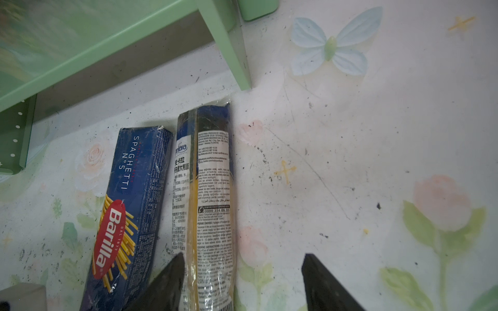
How far do the arm's fingertips sit from the Barilla packet near (125, 243)? -> Approx. 19.1 centimeters
How far do the arm's fingertips sit from the white label near (215, 261)? -> Approx. 9.8 centimeters
